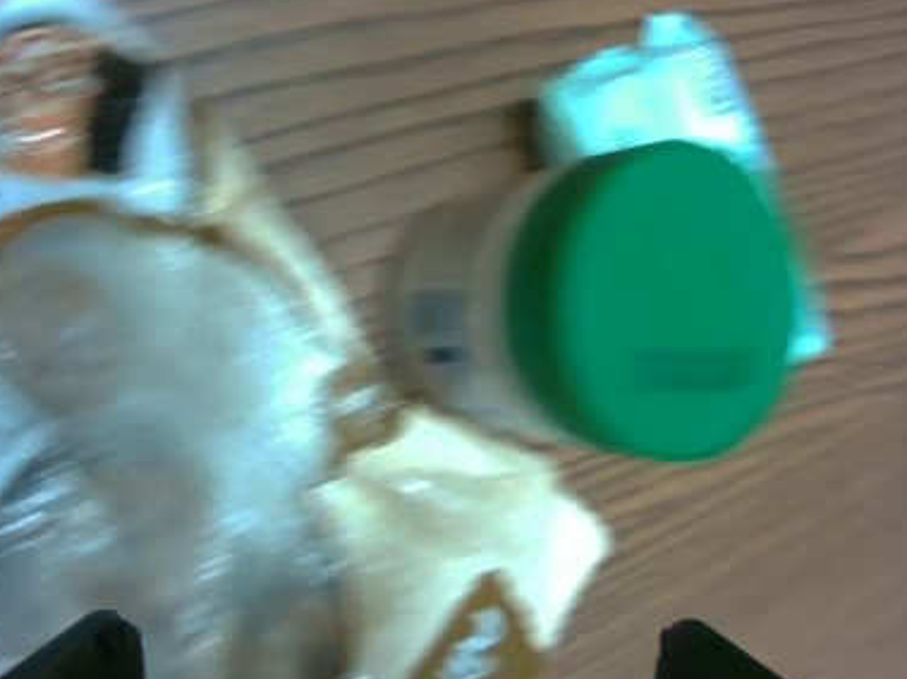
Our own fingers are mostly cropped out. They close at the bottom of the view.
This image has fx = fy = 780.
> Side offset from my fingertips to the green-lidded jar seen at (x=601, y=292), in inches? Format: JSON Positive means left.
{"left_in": -1.4}
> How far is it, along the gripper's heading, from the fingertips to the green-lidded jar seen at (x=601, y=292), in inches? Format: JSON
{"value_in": 2.6}
